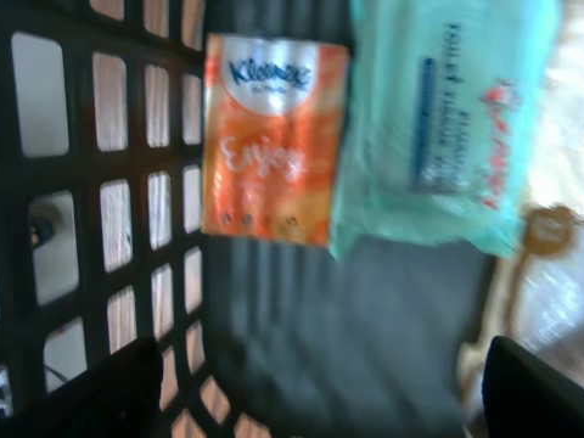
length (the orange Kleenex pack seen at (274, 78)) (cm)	7.4
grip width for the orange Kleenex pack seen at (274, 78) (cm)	5.0
